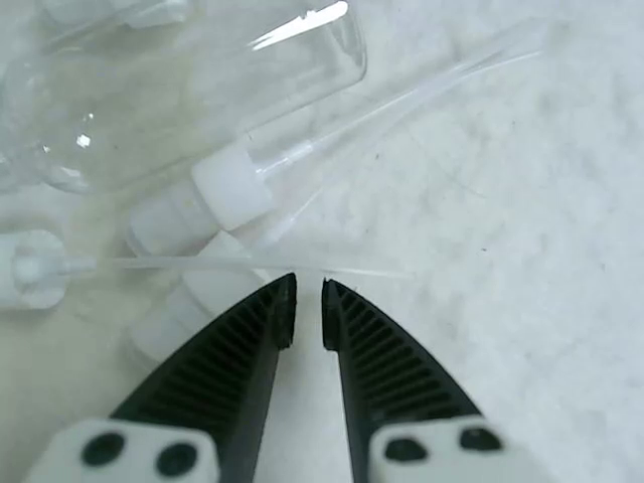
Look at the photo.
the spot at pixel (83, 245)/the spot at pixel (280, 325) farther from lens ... The spot at pixel (83, 245).
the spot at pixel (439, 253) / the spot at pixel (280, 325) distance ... 0.06 metres.
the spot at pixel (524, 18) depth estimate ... 0.16 metres.
